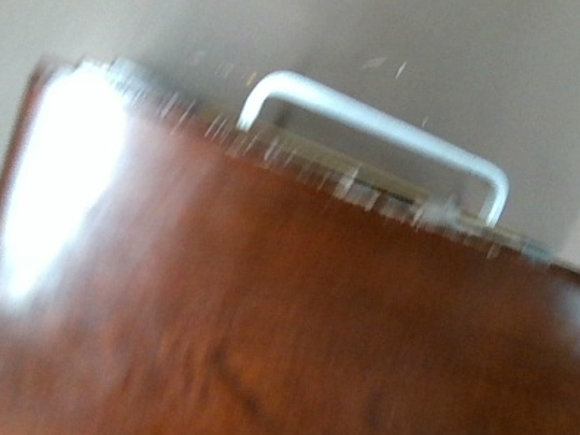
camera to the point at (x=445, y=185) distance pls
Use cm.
About 50.0 cm.

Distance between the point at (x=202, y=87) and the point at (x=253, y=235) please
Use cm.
The distance is about 22.0 cm.

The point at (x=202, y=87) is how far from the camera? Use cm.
It's roughly 45.5 cm from the lens.

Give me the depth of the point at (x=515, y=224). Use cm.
Approximately 51.9 cm.

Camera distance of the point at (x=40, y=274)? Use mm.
Somewhere near 261 mm.

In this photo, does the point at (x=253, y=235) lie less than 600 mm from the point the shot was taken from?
yes

